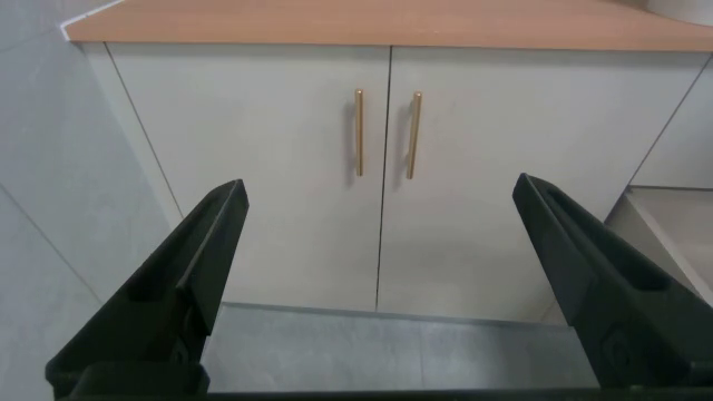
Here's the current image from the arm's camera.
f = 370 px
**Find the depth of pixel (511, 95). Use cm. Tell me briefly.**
48.6 centimeters or so.

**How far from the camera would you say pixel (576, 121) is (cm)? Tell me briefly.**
Depth: 50.3 centimeters.

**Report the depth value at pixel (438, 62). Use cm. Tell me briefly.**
46.5 centimeters, roughly.

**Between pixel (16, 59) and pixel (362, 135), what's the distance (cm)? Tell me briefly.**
Close to 43.9 centimeters.

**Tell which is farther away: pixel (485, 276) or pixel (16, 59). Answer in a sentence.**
That's pixel (485, 276).

